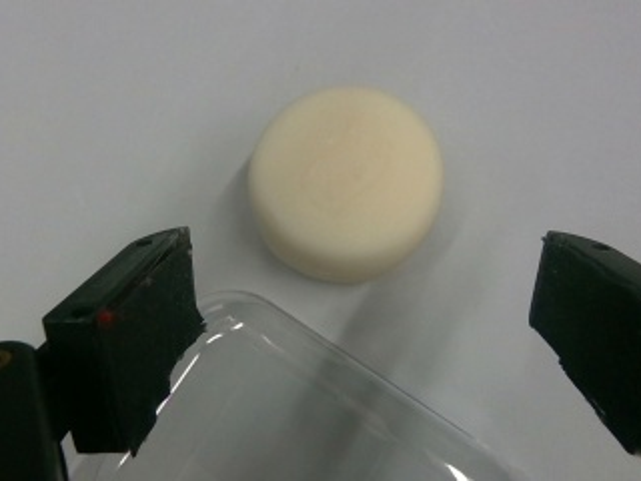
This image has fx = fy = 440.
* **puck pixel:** <347, 181>
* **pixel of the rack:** no rack visible
